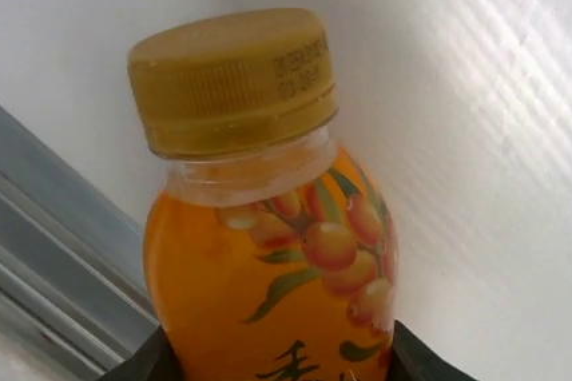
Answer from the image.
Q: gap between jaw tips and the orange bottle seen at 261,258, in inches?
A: About 2.1 in from the orange bottle seen at 261,258.
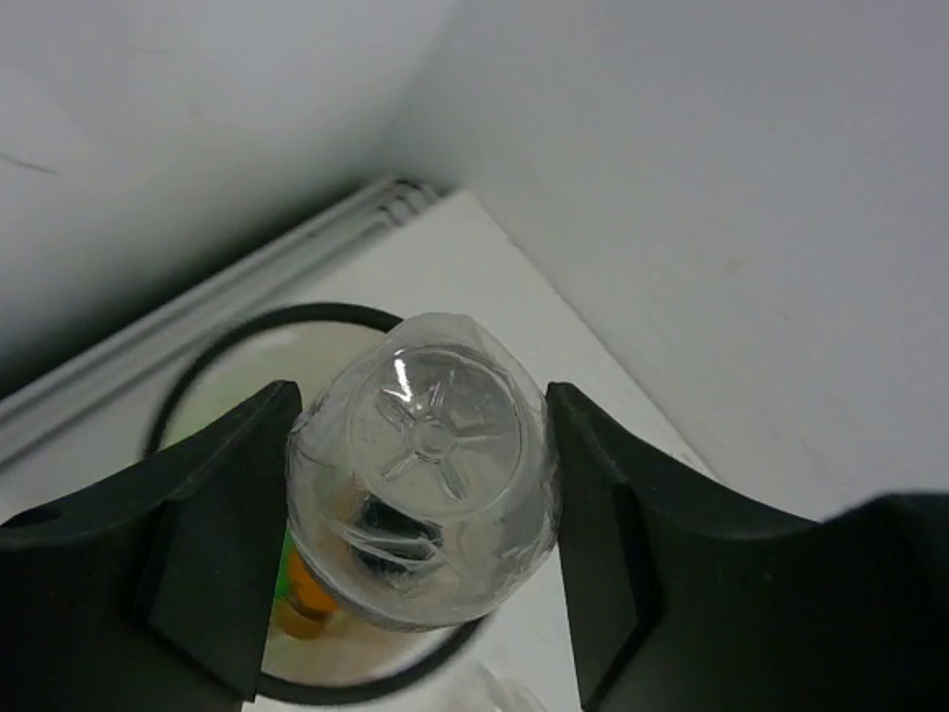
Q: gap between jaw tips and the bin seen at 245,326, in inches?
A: About 8.2 in from the bin seen at 245,326.
